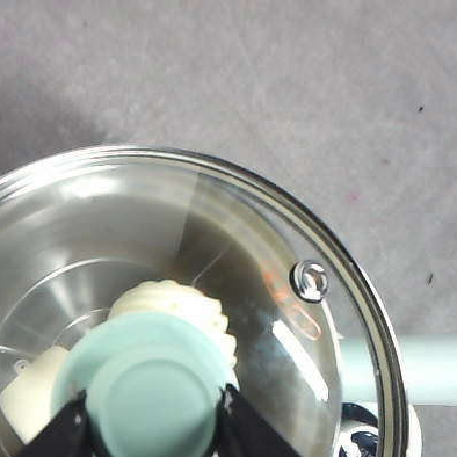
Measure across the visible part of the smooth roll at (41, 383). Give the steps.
Physical size ≈ 3.3 cm
Edge pixels: (11, 426), (66, 349)
Size in the image = sqrt((66 - 11)^2 + (426 - 349)^2) = 95 px
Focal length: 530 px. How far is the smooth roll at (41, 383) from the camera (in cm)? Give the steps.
Distance = focal length * physical size / size in the image = 530 * 3.3 / 95 = 18.4 cm
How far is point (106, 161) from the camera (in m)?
0.17
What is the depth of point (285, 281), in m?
0.17
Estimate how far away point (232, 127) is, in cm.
35.7
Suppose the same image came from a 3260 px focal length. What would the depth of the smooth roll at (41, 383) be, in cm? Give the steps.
Distance = focal length * physical size / size in the image = 3260 * 3.3 / 95 = 113.2 cm
